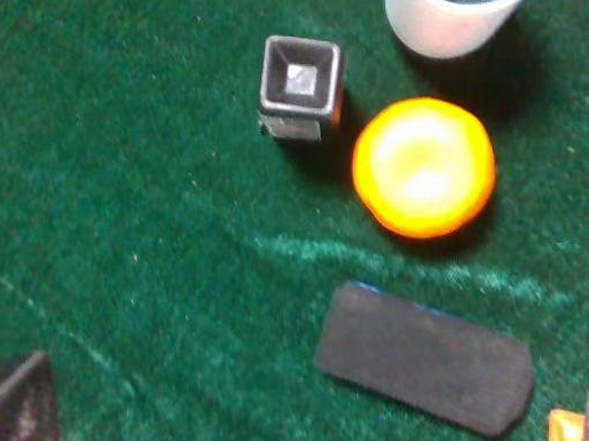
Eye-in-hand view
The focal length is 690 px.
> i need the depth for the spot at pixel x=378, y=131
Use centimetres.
36.3 cm
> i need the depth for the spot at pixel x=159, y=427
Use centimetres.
41.9 cm
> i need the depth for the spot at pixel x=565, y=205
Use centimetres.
40.8 cm
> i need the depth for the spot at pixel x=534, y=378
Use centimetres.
40.7 cm
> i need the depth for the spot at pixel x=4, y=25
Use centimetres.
43.0 cm
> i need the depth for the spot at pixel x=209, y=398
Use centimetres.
41.8 cm
